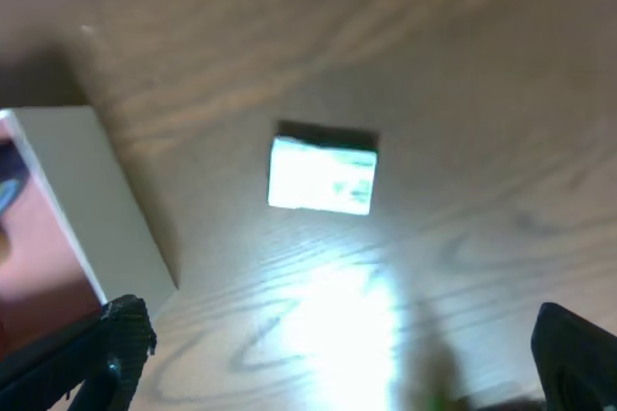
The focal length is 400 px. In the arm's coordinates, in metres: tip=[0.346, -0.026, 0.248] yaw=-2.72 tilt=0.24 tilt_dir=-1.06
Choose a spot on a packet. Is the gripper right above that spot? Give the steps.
Packet: pixel (321, 178)
Where the gripper would land: (343, 174)
Gap right in the image ≈ -0.018 m
Gap up in the image ≈ -0.003 m
Image right, in the arm's axes = (cos(yaw), sin(yaw)) = (cos(-2.72), sin(-2.72)) = (-0.912, -0.409)
Image up, in the arm's axes = (-sin(yaw), cos(yaw)) = (0.409, -0.912)
Move = gap right × image right + gap up × image up = -0.018 × (-0.912, -0.409) + (-0.003) × (0.409, -0.912) = (0.015, 0.010) m
Goal = tip + move = (0.346, -0.026) + (0.015, 0.010) = (0.361, -0.016) m
Distance to move = √(0.015² + 0.010²) = 0.018 m
Lined up (within 0.02 m)? 0.018 < 0.02, so yes
